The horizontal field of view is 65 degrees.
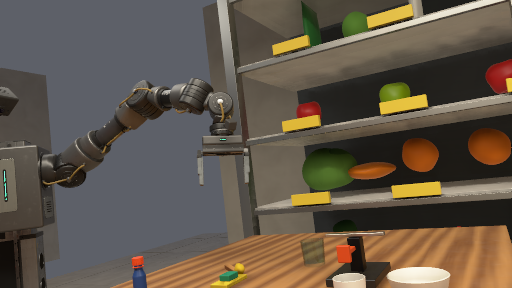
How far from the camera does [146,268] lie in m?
5.314

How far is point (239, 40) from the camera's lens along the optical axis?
5.094 metres

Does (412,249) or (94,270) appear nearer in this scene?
(412,249)

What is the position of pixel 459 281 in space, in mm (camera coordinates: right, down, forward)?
(417, 282, 825)

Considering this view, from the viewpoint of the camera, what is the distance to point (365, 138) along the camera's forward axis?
306.9 cm

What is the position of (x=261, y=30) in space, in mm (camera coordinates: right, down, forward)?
(67, -1391, 4939)

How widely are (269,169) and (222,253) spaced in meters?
3.394

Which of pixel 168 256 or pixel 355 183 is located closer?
pixel 355 183

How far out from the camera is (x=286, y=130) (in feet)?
7.491

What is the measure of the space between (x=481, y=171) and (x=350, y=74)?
3.588 ft

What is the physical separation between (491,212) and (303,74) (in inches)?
60.65

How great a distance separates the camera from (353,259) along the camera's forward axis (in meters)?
0.932

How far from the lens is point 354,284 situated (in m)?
0.720

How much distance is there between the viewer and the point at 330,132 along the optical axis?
92.28 inches

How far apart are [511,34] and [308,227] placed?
2.882m

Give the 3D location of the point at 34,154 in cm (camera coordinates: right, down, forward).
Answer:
(-71.9, 3.4, 130.8)

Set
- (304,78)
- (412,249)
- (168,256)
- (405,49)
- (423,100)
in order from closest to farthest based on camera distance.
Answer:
(412,249) < (423,100) < (405,49) < (304,78) < (168,256)

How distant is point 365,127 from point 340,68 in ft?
1.926

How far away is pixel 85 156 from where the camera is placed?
131.9 cm

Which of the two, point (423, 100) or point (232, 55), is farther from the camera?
point (232, 55)

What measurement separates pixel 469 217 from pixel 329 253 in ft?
6.261

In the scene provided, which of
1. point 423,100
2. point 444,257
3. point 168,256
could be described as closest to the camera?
point 444,257

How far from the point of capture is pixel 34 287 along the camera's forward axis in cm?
143.5
